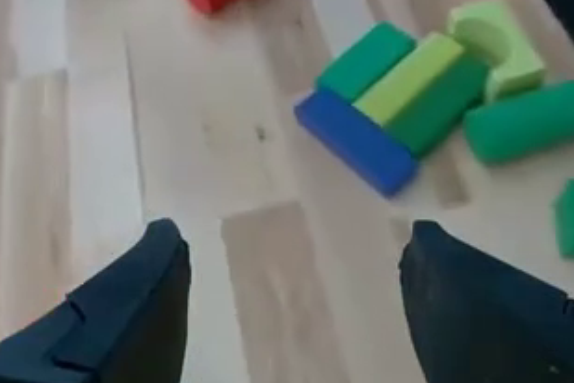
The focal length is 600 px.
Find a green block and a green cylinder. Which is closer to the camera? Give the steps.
Green block: at (387, 43), depth ≈ 36.8 cm
Green cylinder: at (539, 118), depth ≈ 31.0 cm
Comparison: 31.0 < 36.8
Closer: green cylinder
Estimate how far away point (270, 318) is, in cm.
30.4
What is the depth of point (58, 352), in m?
0.061
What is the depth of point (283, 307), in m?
0.306
